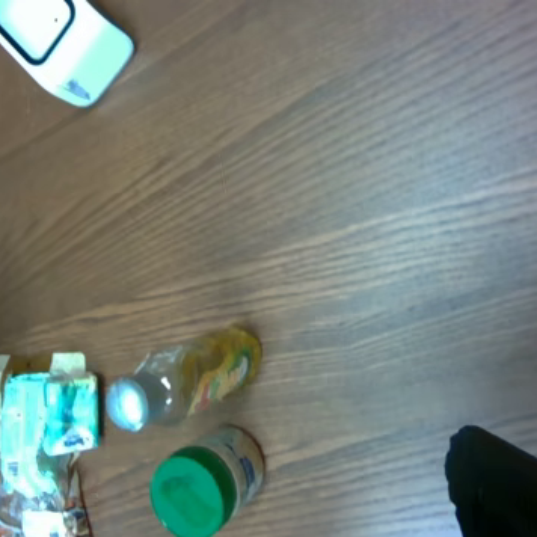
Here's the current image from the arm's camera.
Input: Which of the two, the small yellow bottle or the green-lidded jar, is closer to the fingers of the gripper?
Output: the small yellow bottle
